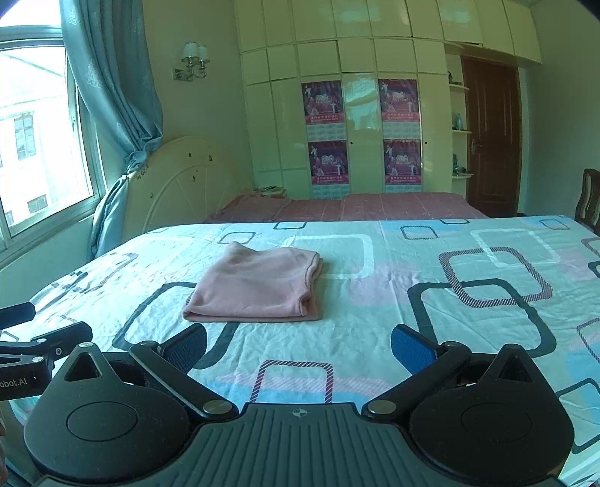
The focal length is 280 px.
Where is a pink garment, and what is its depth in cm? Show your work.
Pixel: (267, 286)
Opposite edges: (198, 281), (313, 282)
Size in the image = √((313 - 198)² + (282 - 281)²) = 115 px
True size ≈ 23.7 cm
Depth = focal length × true size / size in the image = 280 × 23.7 / 115 = 57.7 cm
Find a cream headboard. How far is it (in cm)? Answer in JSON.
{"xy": [190, 178], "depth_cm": 171.0}
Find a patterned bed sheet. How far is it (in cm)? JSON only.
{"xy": [486, 284], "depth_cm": 51.0}
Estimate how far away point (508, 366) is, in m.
0.066
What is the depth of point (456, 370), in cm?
7.0
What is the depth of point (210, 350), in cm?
42.3
